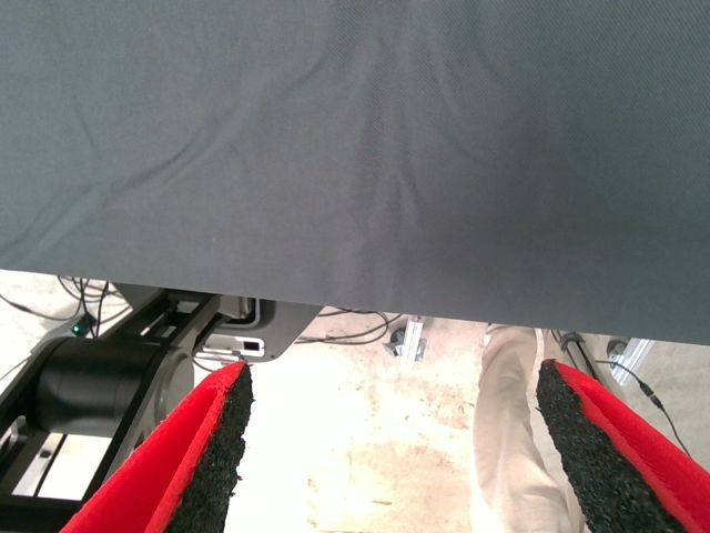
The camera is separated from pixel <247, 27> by 18.1 cm.
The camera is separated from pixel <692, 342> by 25.9 cm.
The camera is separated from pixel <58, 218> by 23.4 cm.
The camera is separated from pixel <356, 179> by 21.6 cm.
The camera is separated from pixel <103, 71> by 19.2 cm.
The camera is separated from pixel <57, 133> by 20.9 cm.
